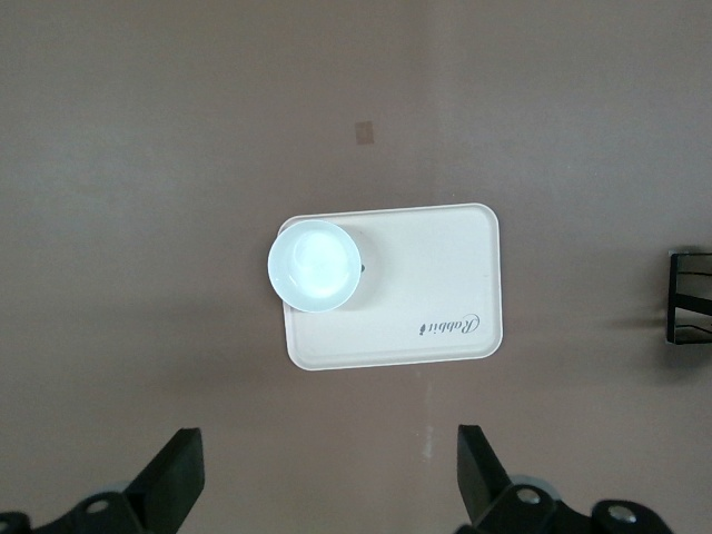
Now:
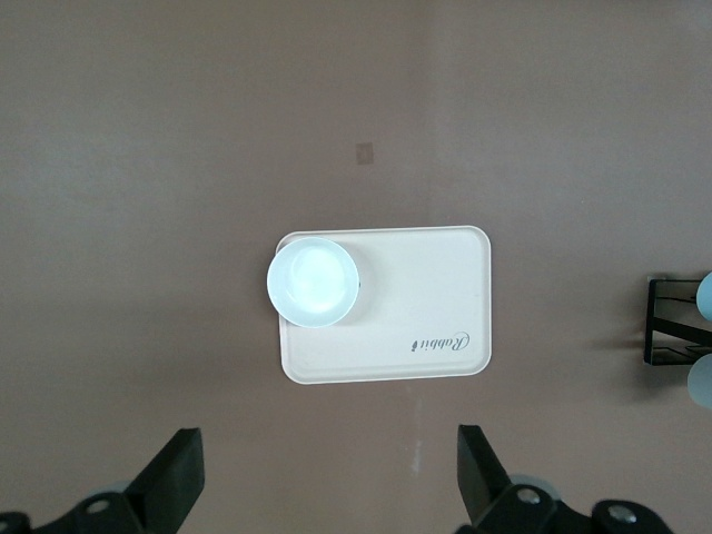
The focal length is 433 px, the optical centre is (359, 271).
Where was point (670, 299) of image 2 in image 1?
[693, 274]
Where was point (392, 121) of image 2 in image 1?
[391, 98]
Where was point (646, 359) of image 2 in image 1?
[669, 338]
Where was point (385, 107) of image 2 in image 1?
[384, 83]
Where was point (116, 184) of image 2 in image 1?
[116, 174]
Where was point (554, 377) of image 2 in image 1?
[570, 359]
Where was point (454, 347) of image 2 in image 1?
[464, 330]
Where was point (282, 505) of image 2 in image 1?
[293, 493]
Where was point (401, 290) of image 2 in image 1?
[406, 273]
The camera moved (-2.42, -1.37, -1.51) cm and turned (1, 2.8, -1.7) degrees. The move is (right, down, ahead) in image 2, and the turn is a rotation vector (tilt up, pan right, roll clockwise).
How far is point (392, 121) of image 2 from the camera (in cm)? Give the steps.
In image 1: (391, 98)
Lens distortion: small
Without the rotation = (391, 98) rotated by (-1, -2.8, 1.7) degrees = (375, 108)
Shift in x = 375 - 392 = -17 px
Pixels from centre = 375 - 359 = 16 px
Depth = (focal length * move right - pixels from centre * move ahead) / shift = (433 * (-2.42) - 16 * (-1.51)) / (-17) = (-1047.86 - (-24.16)) / (-17) = -1023.7 / (-17) = 60.2 cm
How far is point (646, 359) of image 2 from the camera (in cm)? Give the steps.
In image 1: (669, 338)
Lens distortion: small
Without the rotation = (669, 338) rotated by (-1, -2.8, 1.7) degrees = (637, 352)
Shift in x = 637 - 646 = -9 px, too small to triangulate
Estimated depth: about 65.4 cm
